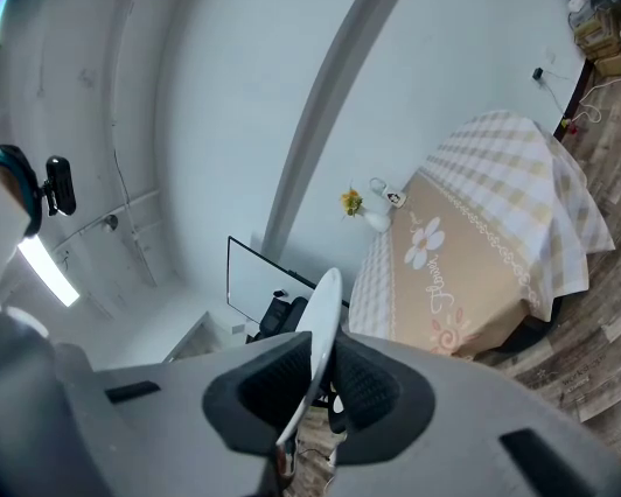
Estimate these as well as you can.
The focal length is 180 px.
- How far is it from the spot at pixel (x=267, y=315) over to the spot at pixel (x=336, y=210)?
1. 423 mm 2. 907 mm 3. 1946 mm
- 2.
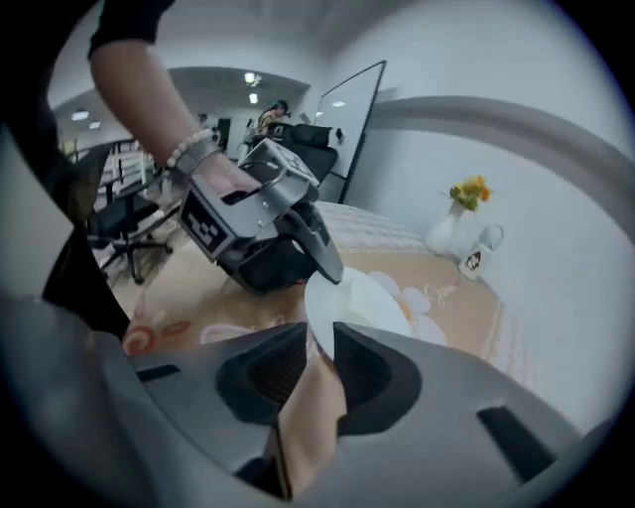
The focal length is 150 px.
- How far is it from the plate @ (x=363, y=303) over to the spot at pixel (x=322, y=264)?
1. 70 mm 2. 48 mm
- 1.
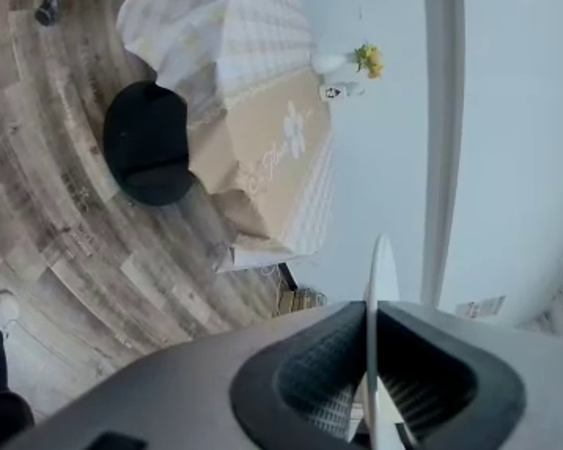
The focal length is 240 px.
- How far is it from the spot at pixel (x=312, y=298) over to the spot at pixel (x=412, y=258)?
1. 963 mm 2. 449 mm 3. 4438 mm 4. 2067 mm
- 1.
